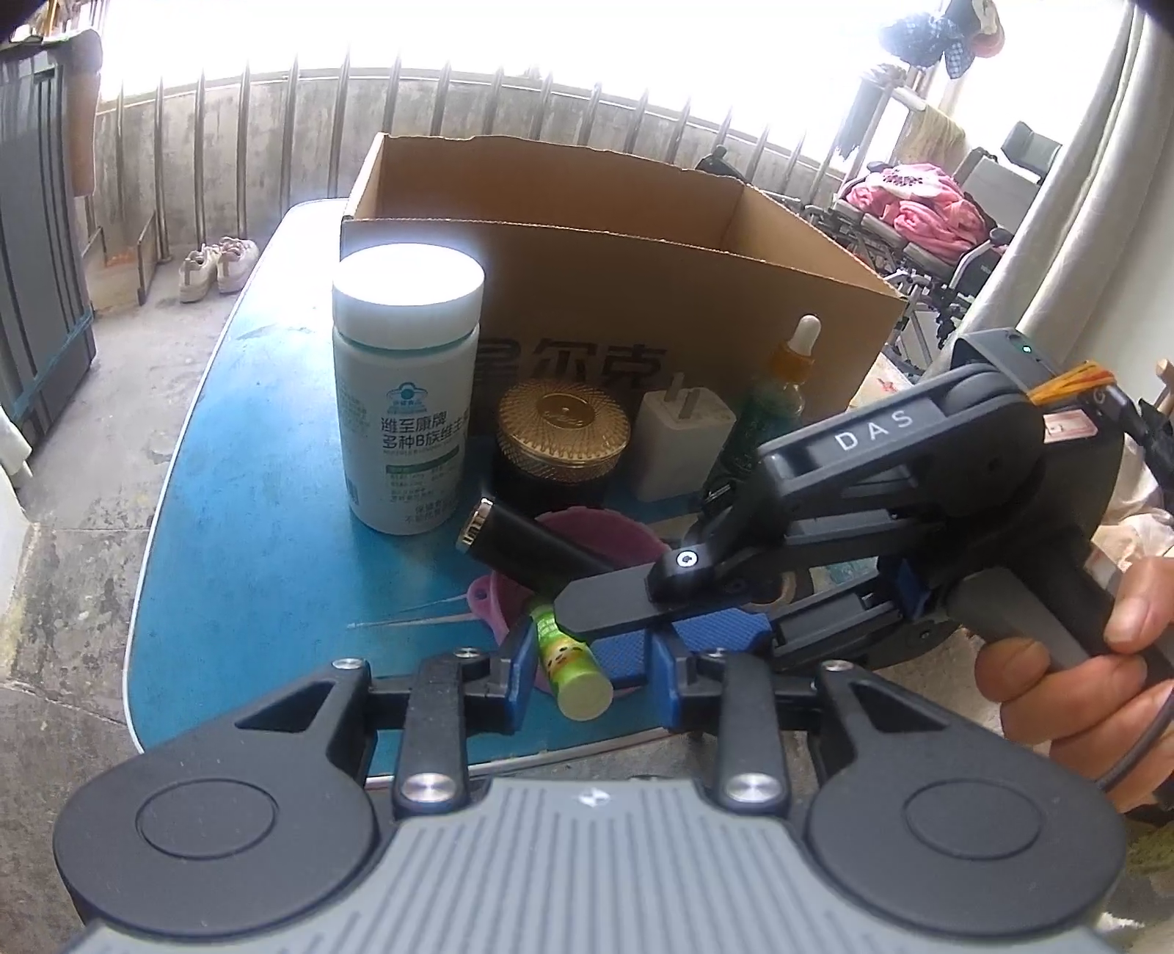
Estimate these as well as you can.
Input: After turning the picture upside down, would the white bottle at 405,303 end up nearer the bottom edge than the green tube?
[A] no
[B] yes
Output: B
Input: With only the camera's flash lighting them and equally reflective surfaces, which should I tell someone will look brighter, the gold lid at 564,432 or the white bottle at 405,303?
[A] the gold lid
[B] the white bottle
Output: B
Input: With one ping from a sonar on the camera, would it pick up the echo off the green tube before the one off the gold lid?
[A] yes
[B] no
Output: A
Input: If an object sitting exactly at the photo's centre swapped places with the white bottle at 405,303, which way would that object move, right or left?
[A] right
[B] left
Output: B
